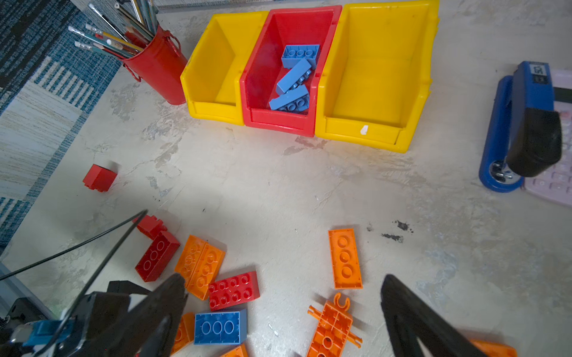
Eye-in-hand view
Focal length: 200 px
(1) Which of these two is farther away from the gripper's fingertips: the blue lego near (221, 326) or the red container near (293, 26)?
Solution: The red container.
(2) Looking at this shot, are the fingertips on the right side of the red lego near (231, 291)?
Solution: Yes.
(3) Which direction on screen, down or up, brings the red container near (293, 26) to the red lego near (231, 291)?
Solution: Down.
